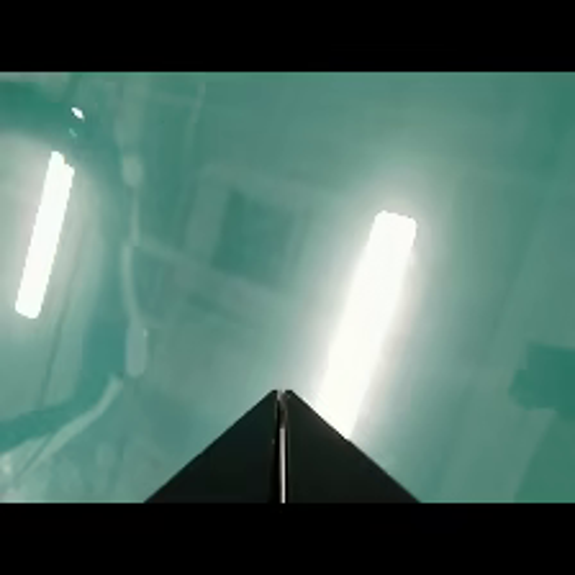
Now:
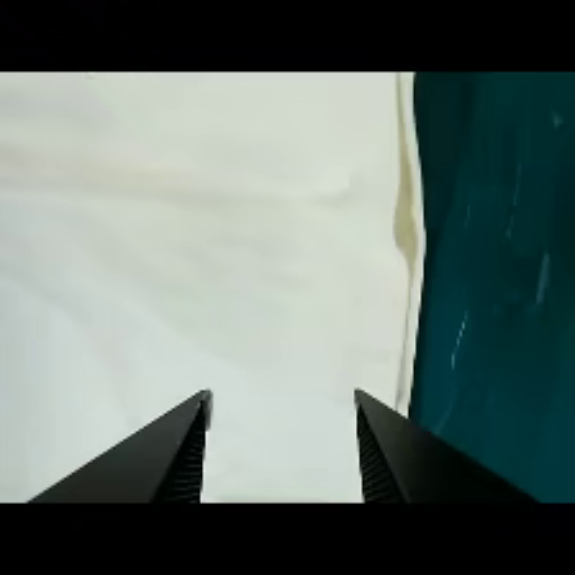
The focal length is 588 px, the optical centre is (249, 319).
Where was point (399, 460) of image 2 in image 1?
on the gripper
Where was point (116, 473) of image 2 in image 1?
on the gripper
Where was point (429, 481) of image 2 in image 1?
on the gripper
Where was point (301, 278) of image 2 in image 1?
out of view
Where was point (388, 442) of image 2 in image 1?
on the gripper
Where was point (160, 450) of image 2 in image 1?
on the gripper
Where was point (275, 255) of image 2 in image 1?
out of view
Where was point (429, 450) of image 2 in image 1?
on the gripper
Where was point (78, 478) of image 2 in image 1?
on the gripper
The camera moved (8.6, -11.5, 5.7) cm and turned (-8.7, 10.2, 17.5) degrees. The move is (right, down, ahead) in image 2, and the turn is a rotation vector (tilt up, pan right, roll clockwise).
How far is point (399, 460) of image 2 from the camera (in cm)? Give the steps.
In image 1: it moves with the camera, so can't triangulate
Depth ≈ 12.3 cm
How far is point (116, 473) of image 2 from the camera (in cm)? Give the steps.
In image 1: it moves with the camera, so can't triangulate
Depth ≈ 11.5 cm
